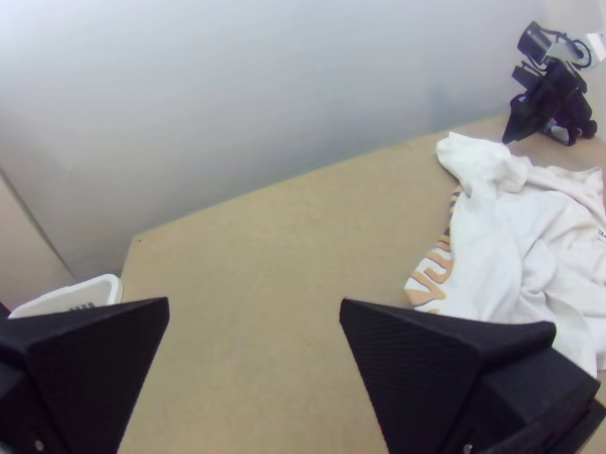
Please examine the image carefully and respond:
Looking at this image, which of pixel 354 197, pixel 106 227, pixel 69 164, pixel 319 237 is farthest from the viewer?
pixel 106 227

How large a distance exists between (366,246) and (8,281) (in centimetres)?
123.1

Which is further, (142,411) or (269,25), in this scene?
(269,25)

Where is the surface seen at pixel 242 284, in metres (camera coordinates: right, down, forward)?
(-0.079, 0.077, 0.377)

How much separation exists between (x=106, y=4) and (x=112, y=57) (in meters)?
0.132

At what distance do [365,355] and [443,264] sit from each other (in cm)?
25.7

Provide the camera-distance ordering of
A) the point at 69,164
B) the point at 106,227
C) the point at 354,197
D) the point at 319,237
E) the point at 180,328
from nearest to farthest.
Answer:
the point at 180,328
the point at 319,237
the point at 354,197
the point at 69,164
the point at 106,227

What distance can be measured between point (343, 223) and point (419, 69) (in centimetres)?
49.5

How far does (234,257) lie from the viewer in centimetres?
42.3

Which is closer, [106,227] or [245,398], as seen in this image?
[245,398]

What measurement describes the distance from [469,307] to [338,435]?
180 millimetres

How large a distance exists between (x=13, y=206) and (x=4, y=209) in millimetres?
48

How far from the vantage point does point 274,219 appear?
1.566ft

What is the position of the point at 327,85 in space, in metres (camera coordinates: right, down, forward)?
(0.066, -0.317, 0.598)

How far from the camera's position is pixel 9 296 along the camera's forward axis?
69.5 centimetres

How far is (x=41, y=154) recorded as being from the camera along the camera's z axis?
0.492 m

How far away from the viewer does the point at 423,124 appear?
2.302ft

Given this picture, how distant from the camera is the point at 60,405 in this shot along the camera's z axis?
36 mm

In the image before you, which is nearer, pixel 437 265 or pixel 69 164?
pixel 437 265

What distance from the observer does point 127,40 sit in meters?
0.430

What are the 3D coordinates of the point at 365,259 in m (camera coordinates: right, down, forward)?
(0.081, 0.041, 0.365)

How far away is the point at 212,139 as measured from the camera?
0.606 m

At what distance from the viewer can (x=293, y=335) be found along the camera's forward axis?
11.87 inches
